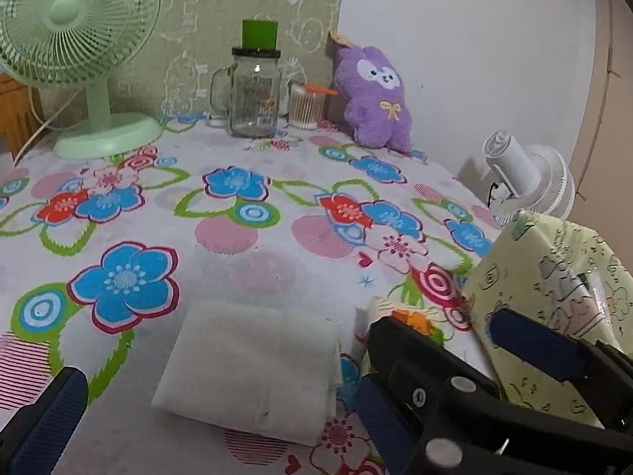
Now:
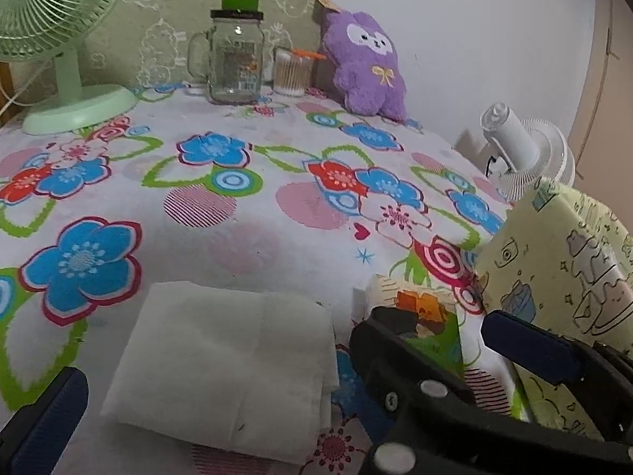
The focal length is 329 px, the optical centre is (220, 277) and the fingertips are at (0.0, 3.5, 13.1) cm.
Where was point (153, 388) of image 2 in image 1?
[194, 385]
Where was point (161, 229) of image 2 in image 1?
[193, 255]
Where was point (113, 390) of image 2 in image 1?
[161, 387]
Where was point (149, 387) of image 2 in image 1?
[191, 384]
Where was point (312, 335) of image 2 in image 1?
[322, 344]
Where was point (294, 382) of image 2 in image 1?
[307, 380]
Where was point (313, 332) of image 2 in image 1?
[323, 342]
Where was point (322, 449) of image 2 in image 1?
[328, 435]
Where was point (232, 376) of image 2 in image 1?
[258, 375]
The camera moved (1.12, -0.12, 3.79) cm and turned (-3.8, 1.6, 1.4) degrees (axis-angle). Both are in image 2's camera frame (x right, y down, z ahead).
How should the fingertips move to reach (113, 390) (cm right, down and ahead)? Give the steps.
Match in image 1: (161, 387)
Lens distortion: too large to triangulate
Depth by eye ~ 12.4 cm
Right of the camera ~ -4.4 cm
Down from the camera ~ 4.7 cm
From the fingertips = (right, down, depth) - fingertips = (-4.4, 4.7, 12.4) - (0.0, 3.5, 13.1) = (-4.4, 1.2, -0.7) cm
Between the fingers? maybe
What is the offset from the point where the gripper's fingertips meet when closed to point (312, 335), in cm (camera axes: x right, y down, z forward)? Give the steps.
Match in image 1: (322, 344)
Lens distortion: too large to triangulate
Depth by eye ~ 12.8 cm
Right of the camera ~ 3.7 cm
Down from the camera ~ 2.4 cm
From the fingertips = (right, down, depth) - fingertips = (3.7, 2.4, 12.8) - (0.0, 3.5, 13.1) = (3.7, -1.1, -0.3) cm
Between the fingers? maybe
